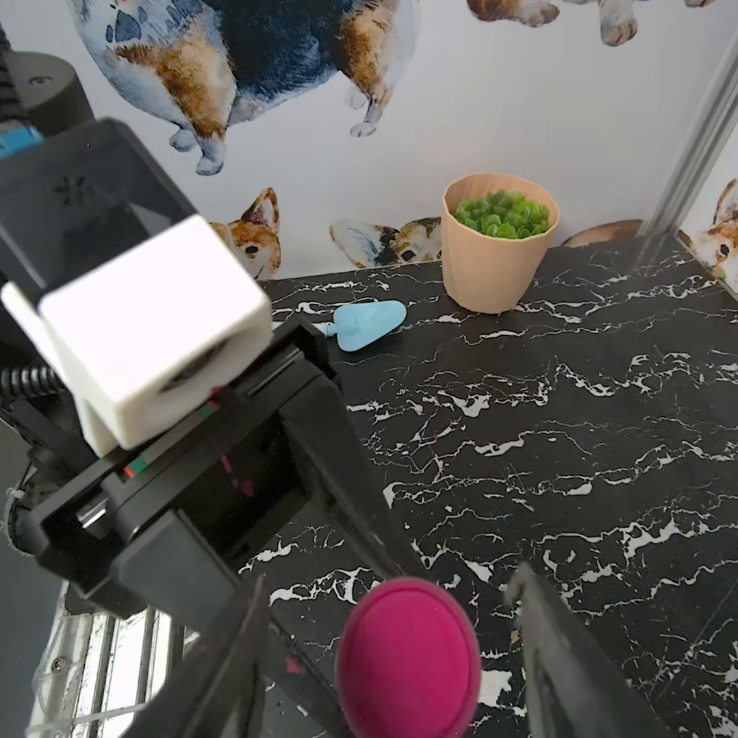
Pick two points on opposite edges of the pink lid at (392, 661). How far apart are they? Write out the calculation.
Actual size ≈ 3.2 cm
Opposite edges: (337, 661), (479, 661)
Apparent size = 479 - 337 = 142 px
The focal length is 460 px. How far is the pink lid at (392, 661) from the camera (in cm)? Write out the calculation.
Distance from the camera = focal length × actual size / apparent size = 460 × 3.2 / 142 = 10.4 cm
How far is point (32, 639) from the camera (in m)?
0.348
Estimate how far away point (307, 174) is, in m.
0.588
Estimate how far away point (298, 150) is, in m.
0.564
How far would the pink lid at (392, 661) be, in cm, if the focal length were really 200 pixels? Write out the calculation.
Distance from the camera = focal length × actual size / apparent size = 200 × 3.2 / 142 = 4.5 cm
